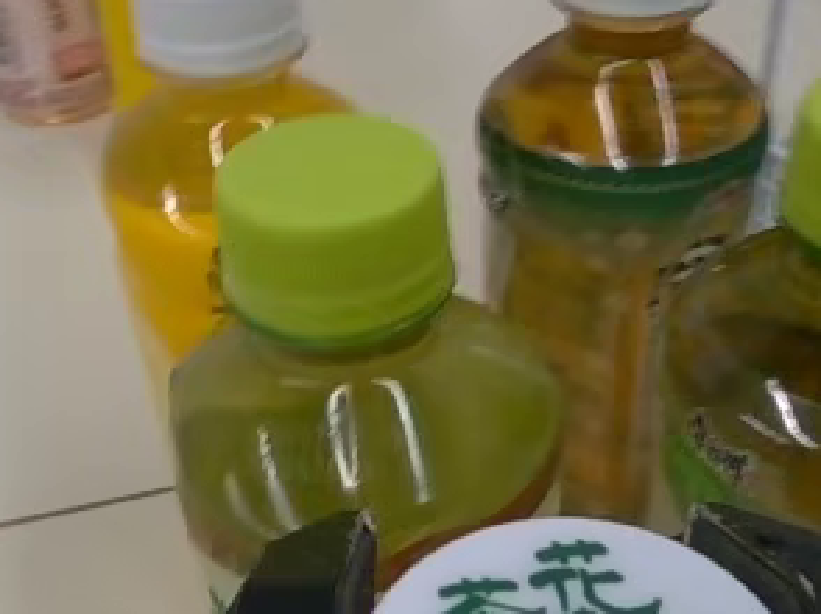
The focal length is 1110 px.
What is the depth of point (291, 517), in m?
0.15
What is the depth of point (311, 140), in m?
0.15
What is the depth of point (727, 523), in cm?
8.8
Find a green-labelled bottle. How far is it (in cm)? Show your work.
Position in the image: (358, 386)
Edge pixels: (178, 371), (516, 330)
Size in the image = √((516 - 178)² + (371 - 330)²) = 340 px
True size ≈ 5.1 cm
Distance = focal length · true size / size in the image = 1110 · 5.1 / 340 = 16.6 cm
